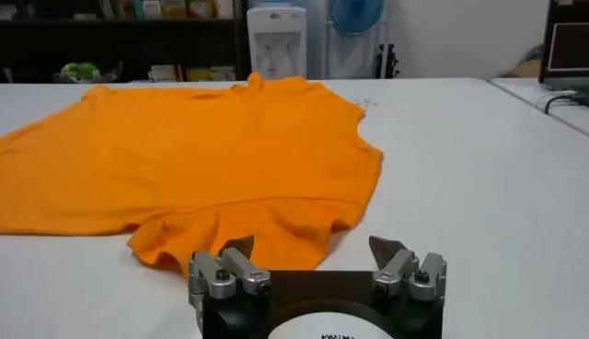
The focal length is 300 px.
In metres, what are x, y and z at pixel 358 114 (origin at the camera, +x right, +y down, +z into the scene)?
(0.098, -0.090, 0.487)

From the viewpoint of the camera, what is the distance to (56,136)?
449mm

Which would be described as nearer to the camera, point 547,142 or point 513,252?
point 513,252

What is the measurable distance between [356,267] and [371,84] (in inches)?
19.76

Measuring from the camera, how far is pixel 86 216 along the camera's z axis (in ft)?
0.942

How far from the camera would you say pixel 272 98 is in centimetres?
57.2

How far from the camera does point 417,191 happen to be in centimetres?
31.6

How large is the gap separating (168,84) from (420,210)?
61.9 centimetres

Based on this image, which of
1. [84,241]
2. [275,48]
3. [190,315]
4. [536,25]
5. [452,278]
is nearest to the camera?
[190,315]

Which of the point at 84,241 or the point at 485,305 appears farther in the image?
the point at 84,241

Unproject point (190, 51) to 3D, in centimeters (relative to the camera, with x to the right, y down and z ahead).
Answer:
(-68.9, -76.2, 191.4)

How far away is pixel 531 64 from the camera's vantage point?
1824 mm

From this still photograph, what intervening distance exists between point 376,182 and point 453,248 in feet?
0.343

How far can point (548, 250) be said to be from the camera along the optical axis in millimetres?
243

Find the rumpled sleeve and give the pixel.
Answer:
(238,230)

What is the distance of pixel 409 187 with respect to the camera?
0.323m

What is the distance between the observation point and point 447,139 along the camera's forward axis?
0.418m

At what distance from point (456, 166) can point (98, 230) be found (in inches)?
15.12
